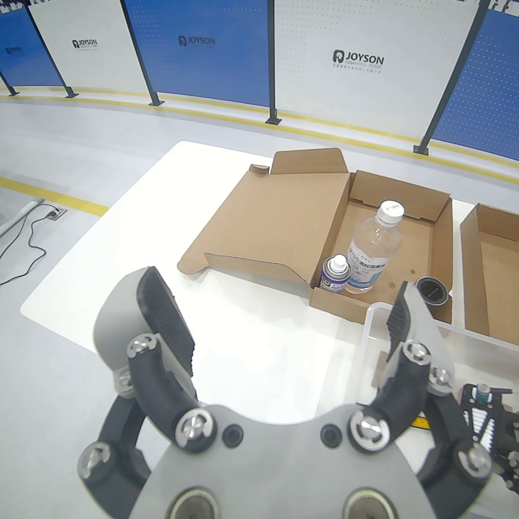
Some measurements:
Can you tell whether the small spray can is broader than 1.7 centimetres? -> yes
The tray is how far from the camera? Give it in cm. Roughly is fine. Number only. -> 32
